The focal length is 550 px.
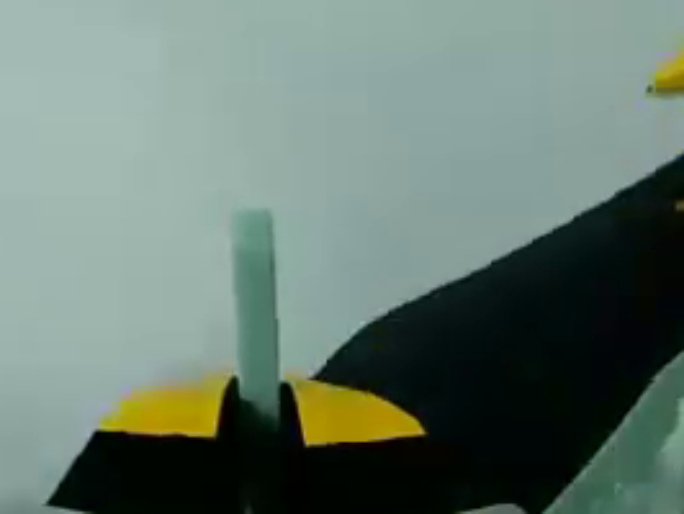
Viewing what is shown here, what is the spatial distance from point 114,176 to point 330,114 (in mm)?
277

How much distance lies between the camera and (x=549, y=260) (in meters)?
0.502

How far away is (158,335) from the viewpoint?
1.926 feet

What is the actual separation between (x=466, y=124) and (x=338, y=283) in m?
0.315

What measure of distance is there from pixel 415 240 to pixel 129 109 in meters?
0.409

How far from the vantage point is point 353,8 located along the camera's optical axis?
1.823 feet

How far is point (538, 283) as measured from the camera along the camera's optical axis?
47.3 centimetres

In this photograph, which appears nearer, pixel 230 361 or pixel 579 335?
pixel 579 335

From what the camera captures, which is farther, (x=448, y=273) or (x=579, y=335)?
(x=448, y=273)

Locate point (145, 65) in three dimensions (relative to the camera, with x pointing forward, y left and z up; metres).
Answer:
(0.698, 0.277, 0.265)

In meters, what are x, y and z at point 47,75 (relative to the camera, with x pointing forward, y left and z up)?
(0.592, 0.375, 0.219)

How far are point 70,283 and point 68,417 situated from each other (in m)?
0.148

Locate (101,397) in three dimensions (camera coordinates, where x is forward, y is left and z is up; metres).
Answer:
(0.521, 0.242, -0.158)

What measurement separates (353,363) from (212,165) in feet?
1.059

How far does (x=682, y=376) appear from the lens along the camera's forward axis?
20.9 centimetres

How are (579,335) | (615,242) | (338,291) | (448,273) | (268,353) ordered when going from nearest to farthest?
(268,353) → (579,335) → (615,242) → (448,273) → (338,291)

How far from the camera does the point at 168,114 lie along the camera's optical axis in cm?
69.8

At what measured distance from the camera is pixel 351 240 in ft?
2.423

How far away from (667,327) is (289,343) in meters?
0.498

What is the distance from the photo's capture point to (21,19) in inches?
23.10

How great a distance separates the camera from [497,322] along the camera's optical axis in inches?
18.39

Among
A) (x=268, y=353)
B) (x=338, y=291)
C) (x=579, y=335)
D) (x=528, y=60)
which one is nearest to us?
(x=268, y=353)

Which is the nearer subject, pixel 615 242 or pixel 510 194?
pixel 615 242
